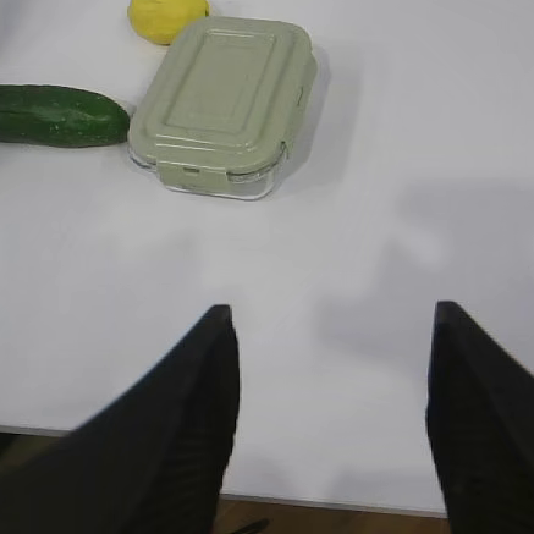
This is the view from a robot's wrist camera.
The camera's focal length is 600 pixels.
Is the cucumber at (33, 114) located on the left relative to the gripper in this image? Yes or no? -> Yes
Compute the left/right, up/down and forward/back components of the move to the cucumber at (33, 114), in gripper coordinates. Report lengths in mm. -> Shift 207 mm left, 38 mm down and 333 mm forward.
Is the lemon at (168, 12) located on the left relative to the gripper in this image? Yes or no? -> Yes
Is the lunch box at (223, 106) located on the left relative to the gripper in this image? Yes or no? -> Yes
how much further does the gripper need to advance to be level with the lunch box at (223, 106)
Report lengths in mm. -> Still 300 mm.
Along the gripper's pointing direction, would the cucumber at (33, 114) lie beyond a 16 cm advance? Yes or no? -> Yes
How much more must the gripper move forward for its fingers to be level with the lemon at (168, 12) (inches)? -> 16.8 in forward.
